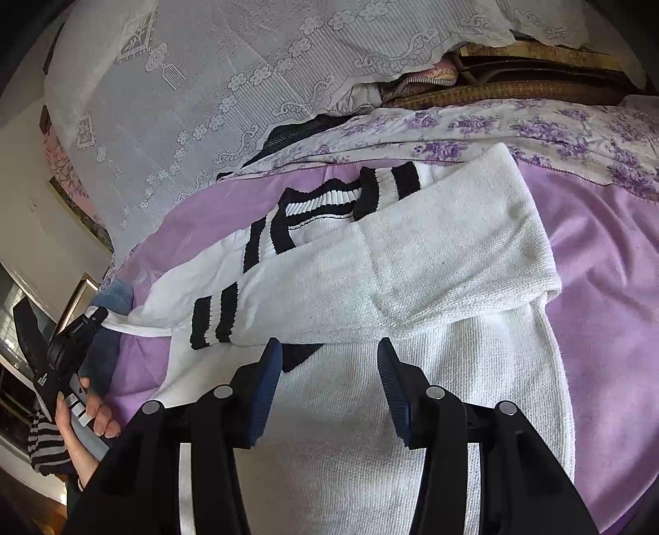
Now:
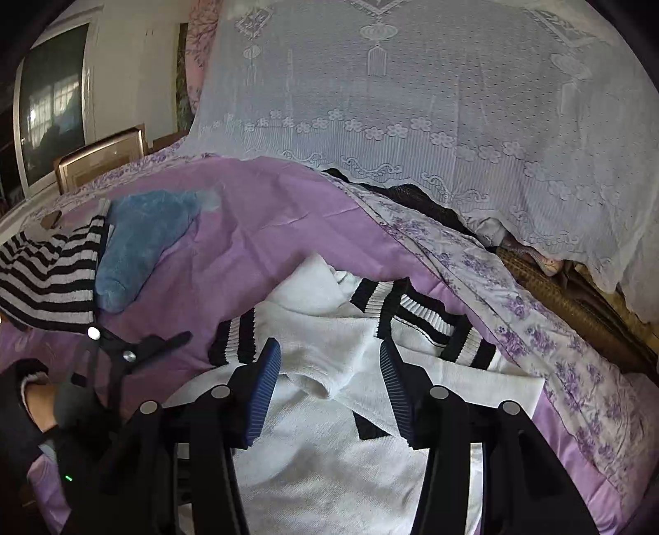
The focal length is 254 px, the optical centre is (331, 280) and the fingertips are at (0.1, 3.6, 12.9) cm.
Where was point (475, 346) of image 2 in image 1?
[390, 182]
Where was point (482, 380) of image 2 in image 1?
[420, 202]
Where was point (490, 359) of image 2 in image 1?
[416, 178]
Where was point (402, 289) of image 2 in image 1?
[285, 202]
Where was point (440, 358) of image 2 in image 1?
[352, 222]
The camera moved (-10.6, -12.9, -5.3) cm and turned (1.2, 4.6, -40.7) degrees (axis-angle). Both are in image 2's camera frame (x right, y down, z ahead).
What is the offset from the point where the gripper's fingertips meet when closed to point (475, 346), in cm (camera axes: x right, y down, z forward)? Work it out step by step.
Same point in image 1: (390, 182)
Lens distortion: too large to triangulate
Estimated depth ≈ 30.0 cm
Right of the camera ≈ 19.7 cm
Down from the camera ≈ 9.0 cm
Offset = (right, down, depth) − fingertips = (19.7, 9.0, 30.0) − (0.1, 3.6, 12.9) = (19.6, 5.4, 17.1) cm
Would closing now pinch that exact spot? no
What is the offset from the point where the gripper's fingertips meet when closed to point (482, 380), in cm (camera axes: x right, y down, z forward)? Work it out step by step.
Same point in image 1: (420, 202)
Lens distortion: too large to triangulate
Estimated depth ≈ 26.3 cm
Right of the camera ≈ 19.2 cm
Down from the camera ≈ 12.7 cm
Offset = (right, down, depth) − fingertips = (19.2, 12.7, 26.3) − (0.1, 3.6, 12.9) = (19.1, 9.1, 13.4) cm
Would closing now pinch that exact spot? no
